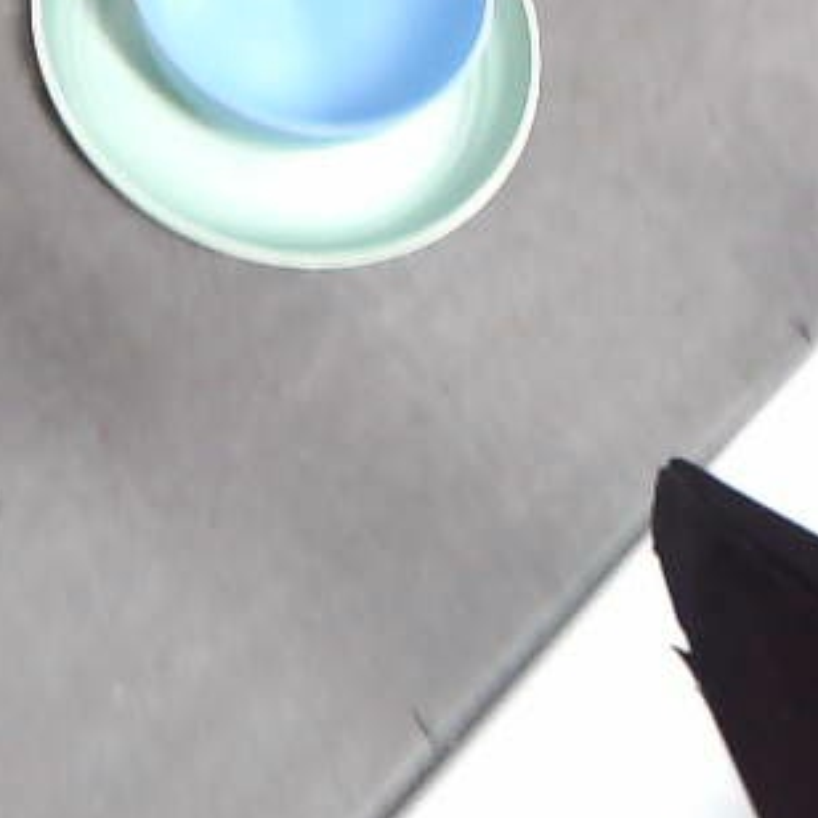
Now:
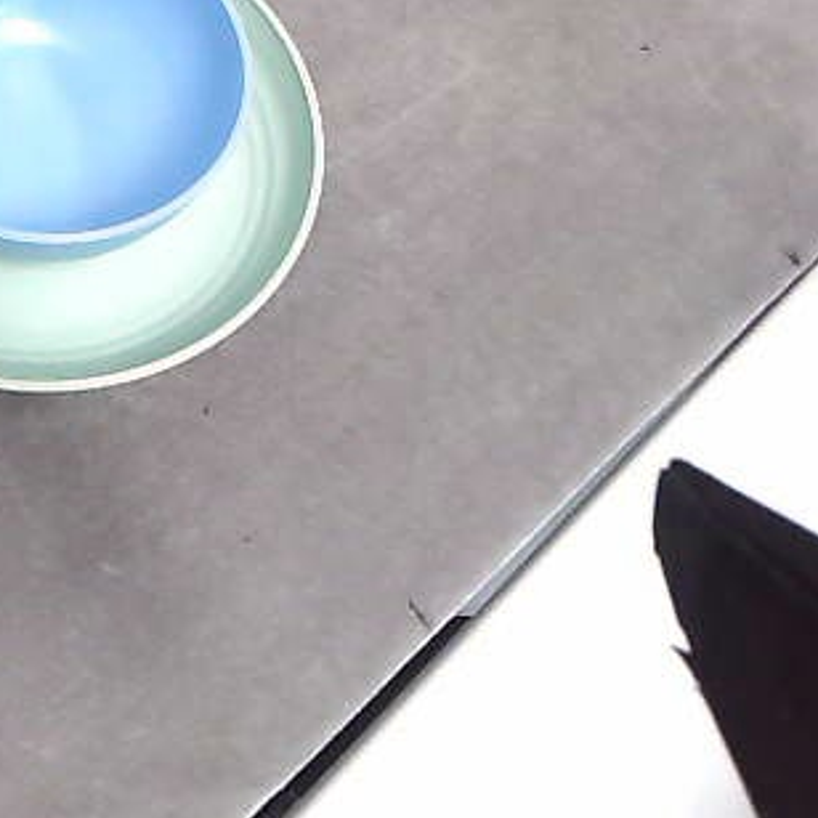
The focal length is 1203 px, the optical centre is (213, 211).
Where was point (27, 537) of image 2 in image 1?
[38, 659]
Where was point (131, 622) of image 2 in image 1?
[140, 741]
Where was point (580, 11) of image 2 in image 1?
[592, 67]
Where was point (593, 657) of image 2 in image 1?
[587, 756]
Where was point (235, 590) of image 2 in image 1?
[240, 704]
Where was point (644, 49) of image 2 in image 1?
[656, 105]
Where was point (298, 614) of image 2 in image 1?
[302, 726]
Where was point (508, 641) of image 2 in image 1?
[505, 744]
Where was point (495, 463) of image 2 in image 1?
[495, 561]
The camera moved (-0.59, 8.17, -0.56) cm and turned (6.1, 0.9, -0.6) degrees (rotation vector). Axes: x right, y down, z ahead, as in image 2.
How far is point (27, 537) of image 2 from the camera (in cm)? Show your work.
Same point in image 1: (38, 659)
Lens distortion: small
Without the rotation = (38, 659) rotated by (-6.1, -0.9, 0.6) degrees = (4, 811)
Disparity in y = 811 − 537 = 274 px
Pixels from centre = 811 − 211 = 600 px
Depth = (focal length × move down − pixels from centre × move ahead) ÷ disparity = (1203 × 8.17 − 600 × (-0.56)) ÷ 274 = (9828.51 − (-336)) ÷ 274 = 10164.51 ÷ 274 = 37.1 cm
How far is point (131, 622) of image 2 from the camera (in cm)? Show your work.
Same point in image 1: (140, 741)
Lens distortion: small
Without the rotation = (140, 741) rotated by (-6.1, -0.9, 0.6) degrees = (110, 902)
Disparity in y = 902 − 622 = 280 px
Pixels from centre = 902 − 211 = 691 px
Depth = (focal length × move down − pixels from centre × move ahead) ÷ disparity = (1203 × 8.17 − 691 × (-0.56)) ÷ 280 = (9828.51 − (-386.96)) ÷ 280 = 10215.47 ÷ 280 = 36.5 cm
